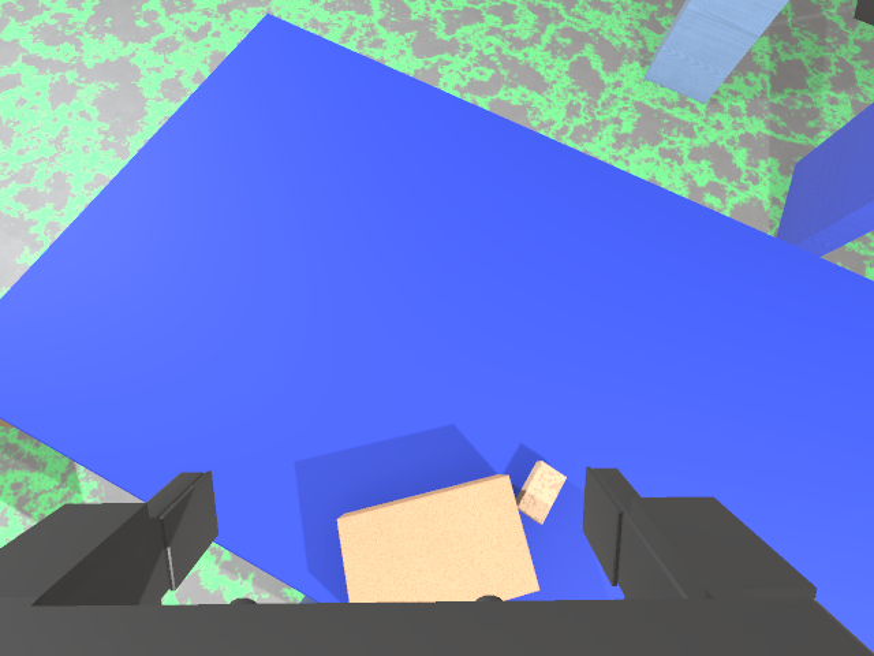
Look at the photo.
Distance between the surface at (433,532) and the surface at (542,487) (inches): 5.3 inches
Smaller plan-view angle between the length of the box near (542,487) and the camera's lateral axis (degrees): 57 deg
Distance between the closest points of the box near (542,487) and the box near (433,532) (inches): 0.3 inches
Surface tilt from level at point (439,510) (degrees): 0 deg
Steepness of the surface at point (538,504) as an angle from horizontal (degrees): 0 deg
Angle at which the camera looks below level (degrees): 71 deg
